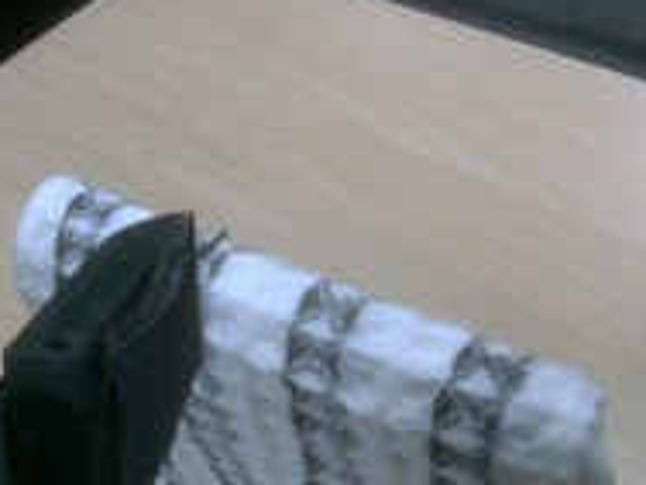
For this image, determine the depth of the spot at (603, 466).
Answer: Approximately 135 millimetres.
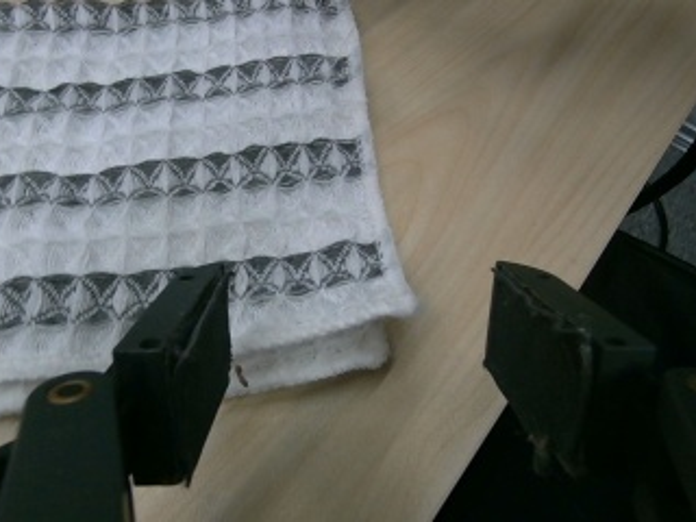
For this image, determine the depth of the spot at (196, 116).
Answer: Approximately 144 millimetres.
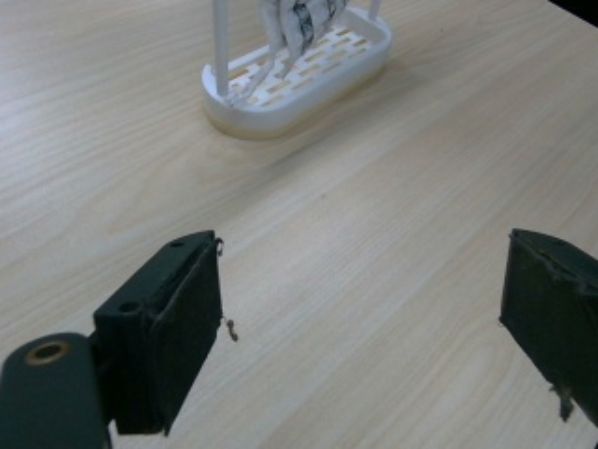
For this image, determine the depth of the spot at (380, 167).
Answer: Approximately 268 millimetres.
